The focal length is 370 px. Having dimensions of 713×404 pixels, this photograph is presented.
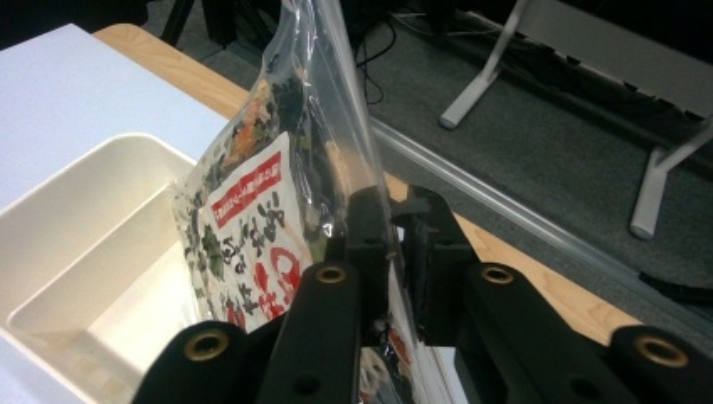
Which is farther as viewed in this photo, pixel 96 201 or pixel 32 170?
pixel 32 170

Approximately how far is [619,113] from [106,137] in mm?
1941

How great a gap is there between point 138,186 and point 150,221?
0.115 ft

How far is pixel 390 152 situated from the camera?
1.295 meters

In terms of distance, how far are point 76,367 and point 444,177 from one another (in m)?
1.161

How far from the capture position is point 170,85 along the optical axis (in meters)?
0.426

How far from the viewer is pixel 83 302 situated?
25.2 centimetres

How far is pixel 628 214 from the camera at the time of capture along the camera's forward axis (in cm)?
130.5

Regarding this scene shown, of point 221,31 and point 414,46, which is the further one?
point 414,46

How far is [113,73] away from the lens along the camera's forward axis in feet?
1.390

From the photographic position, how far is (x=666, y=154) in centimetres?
148.9

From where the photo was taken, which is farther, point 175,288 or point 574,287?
point 574,287

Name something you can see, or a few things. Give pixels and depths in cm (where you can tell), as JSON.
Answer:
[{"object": "tray", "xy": [101, 160], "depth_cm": 25.3}, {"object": "bag", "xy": [253, 228]}]

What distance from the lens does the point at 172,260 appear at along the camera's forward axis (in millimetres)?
304

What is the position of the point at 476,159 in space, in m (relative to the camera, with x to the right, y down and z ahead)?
(0.441, -0.155, 1.333)

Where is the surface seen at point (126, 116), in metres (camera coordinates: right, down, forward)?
(-0.245, -0.090, 0.389)

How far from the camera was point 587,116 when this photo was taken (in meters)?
1.584

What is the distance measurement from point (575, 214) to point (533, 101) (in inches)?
22.67
